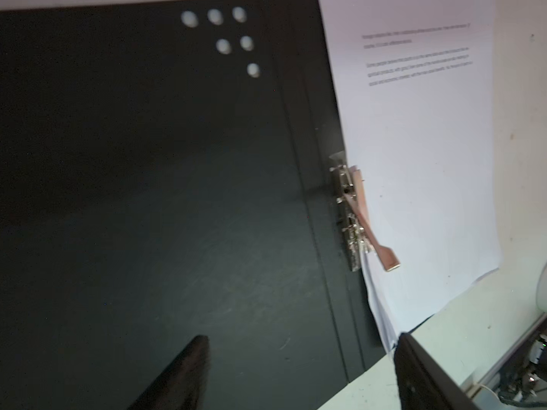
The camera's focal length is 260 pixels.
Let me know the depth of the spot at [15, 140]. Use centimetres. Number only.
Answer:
13.2
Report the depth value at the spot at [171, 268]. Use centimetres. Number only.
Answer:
16.5
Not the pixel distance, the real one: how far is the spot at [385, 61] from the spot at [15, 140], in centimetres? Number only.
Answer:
24.0
